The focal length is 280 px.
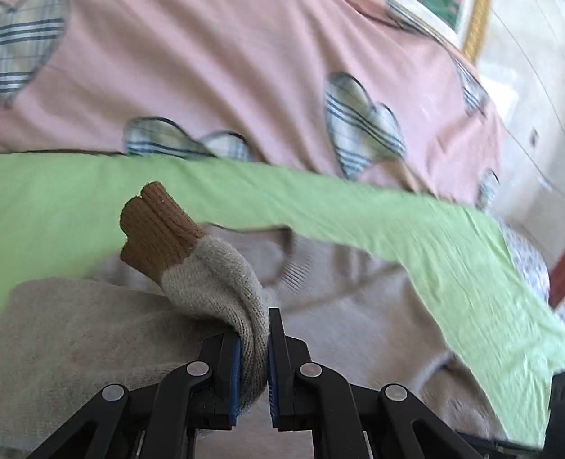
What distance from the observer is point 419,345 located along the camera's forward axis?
300 mm

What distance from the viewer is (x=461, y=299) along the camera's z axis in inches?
16.67

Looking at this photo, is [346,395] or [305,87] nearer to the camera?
[346,395]

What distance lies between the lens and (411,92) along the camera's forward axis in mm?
505

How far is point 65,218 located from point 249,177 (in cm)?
28.0

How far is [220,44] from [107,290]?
31.8cm

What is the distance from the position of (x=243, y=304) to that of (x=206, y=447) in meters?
0.16

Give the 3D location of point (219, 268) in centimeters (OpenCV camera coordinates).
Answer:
(-2.3, 1.4, 9.8)

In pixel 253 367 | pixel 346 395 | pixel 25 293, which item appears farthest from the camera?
pixel 25 293

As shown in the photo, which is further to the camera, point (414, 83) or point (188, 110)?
point (414, 83)

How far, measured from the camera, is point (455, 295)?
426 millimetres

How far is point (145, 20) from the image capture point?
0.845ft

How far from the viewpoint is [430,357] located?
0.29m

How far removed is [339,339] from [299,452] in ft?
0.45

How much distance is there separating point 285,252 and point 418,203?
425 millimetres

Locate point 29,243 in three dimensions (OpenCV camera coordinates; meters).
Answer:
(-0.281, 0.011, 0.212)

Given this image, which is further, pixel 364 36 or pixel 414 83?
pixel 414 83

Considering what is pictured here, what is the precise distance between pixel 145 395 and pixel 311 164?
0.48 m

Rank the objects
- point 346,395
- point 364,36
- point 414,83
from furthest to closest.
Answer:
1. point 414,83
2. point 364,36
3. point 346,395

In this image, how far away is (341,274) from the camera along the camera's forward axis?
364mm

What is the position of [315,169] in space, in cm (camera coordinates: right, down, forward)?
(6.2, -11.1, 50.9)

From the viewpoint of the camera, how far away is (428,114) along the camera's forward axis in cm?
55.2

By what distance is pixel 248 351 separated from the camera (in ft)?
0.28
